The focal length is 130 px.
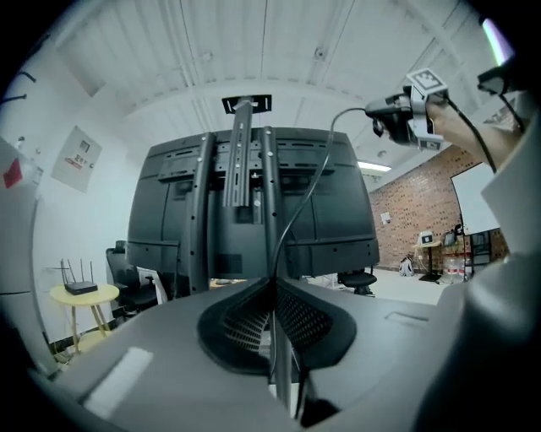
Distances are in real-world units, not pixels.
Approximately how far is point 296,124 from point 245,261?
2.19 m

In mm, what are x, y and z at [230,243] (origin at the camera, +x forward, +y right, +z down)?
(384, -124, 86)

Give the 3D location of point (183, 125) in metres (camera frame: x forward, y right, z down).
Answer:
(1.525, -1.369, -1.438)

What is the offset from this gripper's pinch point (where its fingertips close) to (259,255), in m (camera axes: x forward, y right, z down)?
(0.264, -0.041, 0.065)

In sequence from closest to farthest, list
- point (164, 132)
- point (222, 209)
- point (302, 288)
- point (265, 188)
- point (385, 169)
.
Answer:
point (302, 288), point (265, 188), point (222, 209), point (164, 132), point (385, 169)

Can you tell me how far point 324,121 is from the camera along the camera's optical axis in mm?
1664

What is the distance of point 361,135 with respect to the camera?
6.025 feet

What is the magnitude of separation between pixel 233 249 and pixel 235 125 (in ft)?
1.53

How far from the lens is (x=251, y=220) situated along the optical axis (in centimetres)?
40.3

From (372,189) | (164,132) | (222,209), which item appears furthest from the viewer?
(372,189)

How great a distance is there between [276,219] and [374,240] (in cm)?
40.4

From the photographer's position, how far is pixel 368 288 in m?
1.60

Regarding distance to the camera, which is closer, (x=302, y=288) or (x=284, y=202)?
(x=302, y=288)

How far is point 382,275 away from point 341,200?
3730 millimetres

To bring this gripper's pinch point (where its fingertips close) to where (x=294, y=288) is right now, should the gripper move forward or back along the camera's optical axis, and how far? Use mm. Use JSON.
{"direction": "back", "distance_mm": 23}

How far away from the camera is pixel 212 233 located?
0.39 m

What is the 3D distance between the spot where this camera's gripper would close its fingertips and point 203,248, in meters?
0.26

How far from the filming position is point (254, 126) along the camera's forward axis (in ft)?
5.82

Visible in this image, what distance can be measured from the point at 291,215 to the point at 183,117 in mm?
2224

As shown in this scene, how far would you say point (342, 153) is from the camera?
51.9cm

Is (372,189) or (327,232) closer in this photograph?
(327,232)

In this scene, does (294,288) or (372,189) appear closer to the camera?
(294,288)

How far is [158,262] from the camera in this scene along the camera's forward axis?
372mm

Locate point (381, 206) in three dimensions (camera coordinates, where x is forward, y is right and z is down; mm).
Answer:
(3017, 3259, -286)

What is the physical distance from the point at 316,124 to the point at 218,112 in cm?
152.3

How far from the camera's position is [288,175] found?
478mm

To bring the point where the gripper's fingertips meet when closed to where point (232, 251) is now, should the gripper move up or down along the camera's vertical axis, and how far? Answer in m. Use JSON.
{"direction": "down", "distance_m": 0.055}
